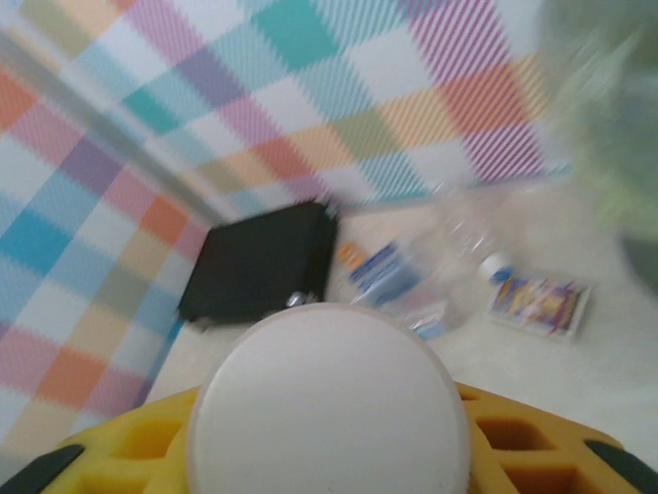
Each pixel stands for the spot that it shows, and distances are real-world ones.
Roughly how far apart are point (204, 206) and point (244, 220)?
204 mm

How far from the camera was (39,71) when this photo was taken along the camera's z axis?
2.244 ft

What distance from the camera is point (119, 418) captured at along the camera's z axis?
7.1cm

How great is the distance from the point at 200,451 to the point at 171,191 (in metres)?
0.89

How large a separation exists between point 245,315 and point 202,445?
1.962 feet

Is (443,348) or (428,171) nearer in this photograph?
(443,348)

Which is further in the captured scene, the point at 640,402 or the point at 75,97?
the point at 75,97

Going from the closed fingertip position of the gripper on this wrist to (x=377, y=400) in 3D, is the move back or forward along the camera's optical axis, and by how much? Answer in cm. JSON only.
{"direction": "back", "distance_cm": 3.1}

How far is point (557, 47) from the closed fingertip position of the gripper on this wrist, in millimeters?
252

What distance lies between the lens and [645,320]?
0.38 m

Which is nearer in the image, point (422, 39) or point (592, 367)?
point (592, 367)

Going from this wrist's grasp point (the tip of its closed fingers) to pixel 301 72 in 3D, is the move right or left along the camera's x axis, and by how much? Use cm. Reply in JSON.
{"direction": "left", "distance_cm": 3.2}

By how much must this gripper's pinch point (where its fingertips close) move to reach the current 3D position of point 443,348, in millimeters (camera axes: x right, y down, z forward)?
(141, 84, 388)

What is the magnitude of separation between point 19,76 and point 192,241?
1.398 ft

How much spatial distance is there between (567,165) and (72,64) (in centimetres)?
77.8

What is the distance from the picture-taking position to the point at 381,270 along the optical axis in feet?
1.73

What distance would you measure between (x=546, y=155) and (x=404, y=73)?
0.22m

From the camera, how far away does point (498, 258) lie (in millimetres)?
454

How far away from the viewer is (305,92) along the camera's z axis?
56.9cm

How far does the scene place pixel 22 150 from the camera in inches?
26.47

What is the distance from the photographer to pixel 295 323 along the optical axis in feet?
0.23

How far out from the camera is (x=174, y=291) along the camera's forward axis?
2.881 ft

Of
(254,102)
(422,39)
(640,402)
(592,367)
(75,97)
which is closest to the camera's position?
(640,402)

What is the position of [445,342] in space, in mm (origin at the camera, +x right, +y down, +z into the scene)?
(146, 112, 483)

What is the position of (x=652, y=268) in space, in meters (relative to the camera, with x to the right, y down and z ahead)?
(0.282, 0.017, 0.343)

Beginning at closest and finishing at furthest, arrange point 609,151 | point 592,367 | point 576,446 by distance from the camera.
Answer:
1. point 576,446
2. point 609,151
3. point 592,367

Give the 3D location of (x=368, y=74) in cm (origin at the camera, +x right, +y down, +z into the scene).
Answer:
(5.7, -22.2, 51.5)
